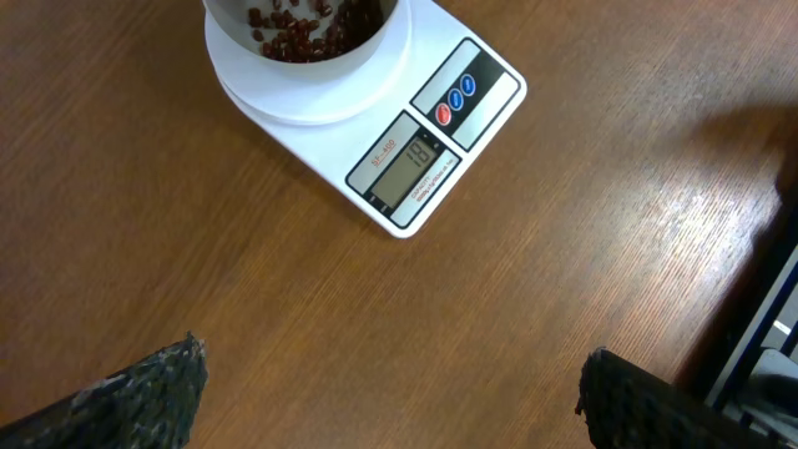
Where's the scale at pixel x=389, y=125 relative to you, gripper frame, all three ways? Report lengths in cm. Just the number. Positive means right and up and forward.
(-0.7, 0.9, 22.0)
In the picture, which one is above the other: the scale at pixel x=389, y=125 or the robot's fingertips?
the scale at pixel x=389, y=125
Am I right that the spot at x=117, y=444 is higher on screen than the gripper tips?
no
